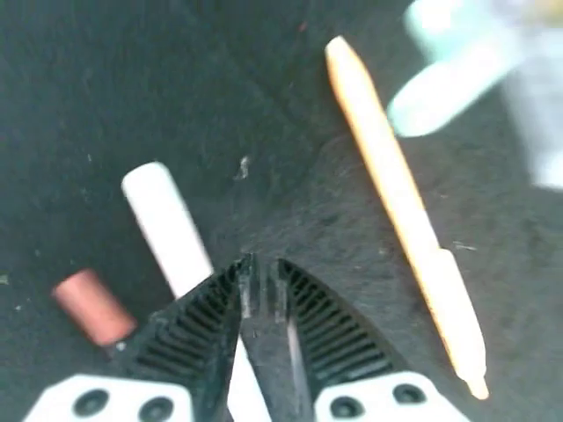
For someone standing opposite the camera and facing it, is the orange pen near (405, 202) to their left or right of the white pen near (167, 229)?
left
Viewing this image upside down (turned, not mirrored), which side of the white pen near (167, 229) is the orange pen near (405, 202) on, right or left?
left
